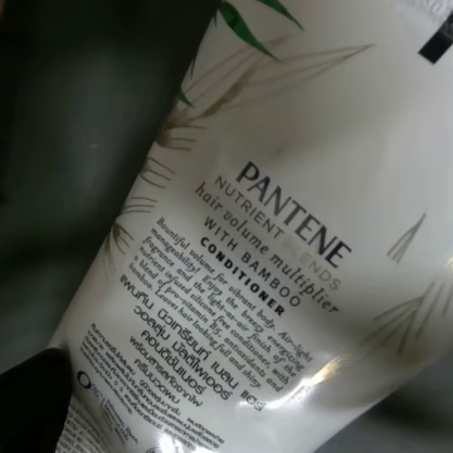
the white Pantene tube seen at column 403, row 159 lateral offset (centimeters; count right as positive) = 2.5
